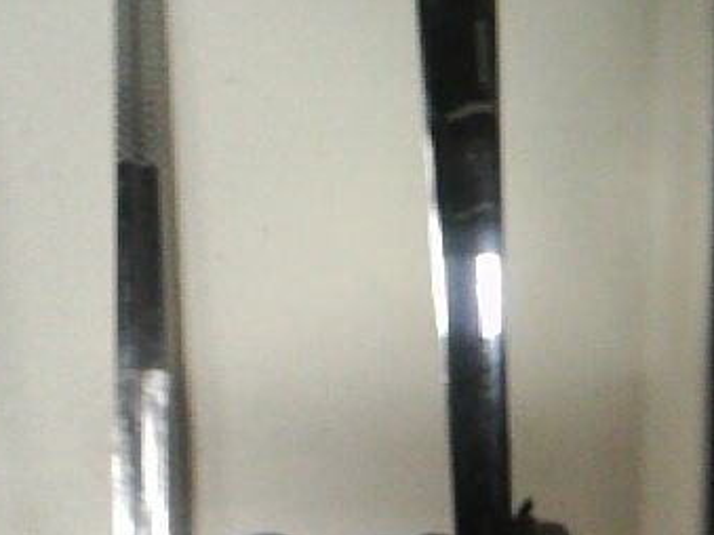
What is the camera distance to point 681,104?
0.565 ft

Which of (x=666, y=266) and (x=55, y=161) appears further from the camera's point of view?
(x=55, y=161)

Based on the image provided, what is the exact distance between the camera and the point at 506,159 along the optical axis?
0.587ft

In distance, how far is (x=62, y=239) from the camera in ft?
0.629

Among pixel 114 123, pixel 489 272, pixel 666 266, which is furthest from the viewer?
pixel 114 123

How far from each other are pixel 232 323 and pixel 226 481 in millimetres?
28

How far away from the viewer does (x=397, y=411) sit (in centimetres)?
18.1

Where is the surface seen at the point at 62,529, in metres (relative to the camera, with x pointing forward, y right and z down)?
(0.190, -0.052, 0.047)

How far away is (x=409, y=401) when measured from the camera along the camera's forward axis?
18.0 centimetres

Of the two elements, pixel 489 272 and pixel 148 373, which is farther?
pixel 148 373

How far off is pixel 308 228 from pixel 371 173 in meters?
0.015

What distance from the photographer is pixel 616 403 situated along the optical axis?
174 millimetres

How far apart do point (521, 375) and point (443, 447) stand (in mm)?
19

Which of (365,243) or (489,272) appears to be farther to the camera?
(365,243)

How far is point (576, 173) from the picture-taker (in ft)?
0.580

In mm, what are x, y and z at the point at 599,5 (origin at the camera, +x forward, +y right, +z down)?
(177, 41, -45)

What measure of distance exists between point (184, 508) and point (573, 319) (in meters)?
0.076

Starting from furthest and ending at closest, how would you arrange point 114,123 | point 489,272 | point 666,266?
point 114,123 → point 666,266 → point 489,272

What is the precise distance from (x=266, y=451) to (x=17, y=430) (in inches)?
1.75

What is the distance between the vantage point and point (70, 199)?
19.1cm

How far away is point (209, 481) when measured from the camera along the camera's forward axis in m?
0.186

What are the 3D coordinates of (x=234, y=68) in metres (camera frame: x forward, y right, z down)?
(0.187, -0.021, -0.035)
